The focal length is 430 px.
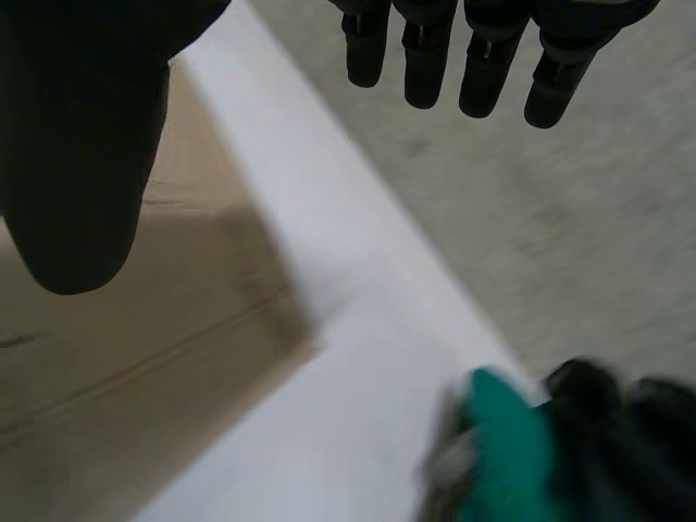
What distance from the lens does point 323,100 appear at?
64.4cm

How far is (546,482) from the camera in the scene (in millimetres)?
232

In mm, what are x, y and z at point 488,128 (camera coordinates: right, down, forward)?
(192, -171, 567)

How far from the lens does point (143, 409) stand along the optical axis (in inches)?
7.04

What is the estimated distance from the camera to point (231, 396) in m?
0.215

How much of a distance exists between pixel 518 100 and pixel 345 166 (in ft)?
0.780

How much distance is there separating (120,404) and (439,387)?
0.937 feet

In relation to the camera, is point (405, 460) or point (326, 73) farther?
point (326, 73)

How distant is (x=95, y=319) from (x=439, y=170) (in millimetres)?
507

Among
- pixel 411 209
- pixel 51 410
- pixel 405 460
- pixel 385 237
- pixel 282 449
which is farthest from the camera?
pixel 411 209

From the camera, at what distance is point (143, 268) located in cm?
21.9

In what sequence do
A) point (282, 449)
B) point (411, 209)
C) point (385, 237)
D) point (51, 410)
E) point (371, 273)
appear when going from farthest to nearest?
point (411, 209) → point (385, 237) → point (371, 273) → point (282, 449) → point (51, 410)

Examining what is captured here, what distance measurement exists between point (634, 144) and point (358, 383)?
456 mm

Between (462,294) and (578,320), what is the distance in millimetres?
156

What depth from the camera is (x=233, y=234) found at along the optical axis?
0.290m

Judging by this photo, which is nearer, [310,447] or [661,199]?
[310,447]

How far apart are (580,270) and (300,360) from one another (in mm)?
453

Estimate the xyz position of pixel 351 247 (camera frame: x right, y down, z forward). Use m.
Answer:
(0.007, -0.010, 0.418)

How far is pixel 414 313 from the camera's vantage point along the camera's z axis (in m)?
0.442

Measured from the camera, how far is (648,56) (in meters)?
0.485

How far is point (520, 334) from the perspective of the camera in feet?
2.011

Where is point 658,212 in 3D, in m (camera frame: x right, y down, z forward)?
(0.382, -0.055, 0.515)

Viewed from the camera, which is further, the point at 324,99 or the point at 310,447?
the point at 324,99
